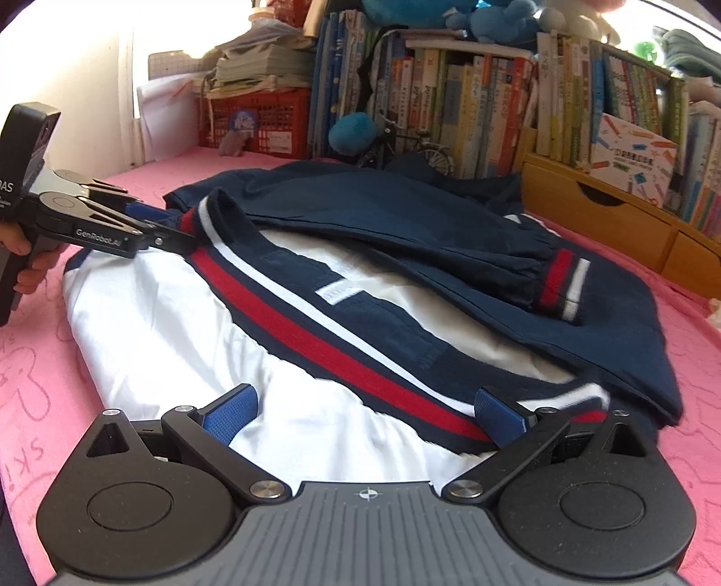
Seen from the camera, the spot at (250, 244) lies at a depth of 10 inches.
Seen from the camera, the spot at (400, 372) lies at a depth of 6 inches.
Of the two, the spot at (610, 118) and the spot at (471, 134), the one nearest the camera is the spot at (610, 118).
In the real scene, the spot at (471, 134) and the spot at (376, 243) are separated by 13 inches, point to point.
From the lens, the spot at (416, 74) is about 17 inches away.
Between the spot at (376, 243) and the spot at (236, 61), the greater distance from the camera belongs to the spot at (236, 61).
